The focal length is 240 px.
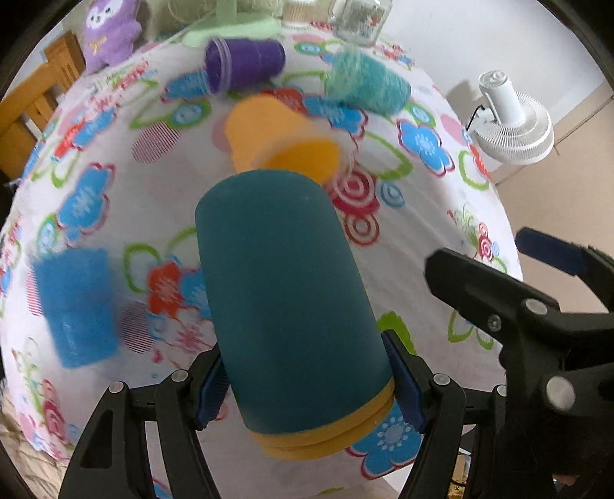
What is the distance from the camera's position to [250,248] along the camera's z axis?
0.247 ft

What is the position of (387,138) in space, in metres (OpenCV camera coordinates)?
(0.084, -0.138, 0.216)

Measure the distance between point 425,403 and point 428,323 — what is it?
13.1cm

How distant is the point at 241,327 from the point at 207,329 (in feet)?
0.305

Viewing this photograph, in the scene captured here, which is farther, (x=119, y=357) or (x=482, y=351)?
(x=482, y=351)

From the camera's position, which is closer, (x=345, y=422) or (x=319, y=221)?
(x=345, y=422)

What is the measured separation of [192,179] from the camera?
0.168 meters

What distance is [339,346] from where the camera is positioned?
7.3 cm

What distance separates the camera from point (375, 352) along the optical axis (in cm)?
7.9

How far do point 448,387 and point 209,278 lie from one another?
0.306 feet

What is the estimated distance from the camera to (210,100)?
191 mm

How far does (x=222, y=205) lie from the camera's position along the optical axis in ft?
0.260

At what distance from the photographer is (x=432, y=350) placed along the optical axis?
6.77 inches

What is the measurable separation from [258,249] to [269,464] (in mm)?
164

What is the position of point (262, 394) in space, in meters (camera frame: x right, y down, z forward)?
(-0.015, 0.040, 0.066)

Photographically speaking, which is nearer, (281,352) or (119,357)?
(281,352)

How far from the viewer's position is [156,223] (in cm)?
15.6

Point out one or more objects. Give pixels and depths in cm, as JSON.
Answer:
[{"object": "flowered tablecloth", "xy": [418, 245], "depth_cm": 19.1}, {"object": "dark teal cup", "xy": [284, 299], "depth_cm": 7.2}]
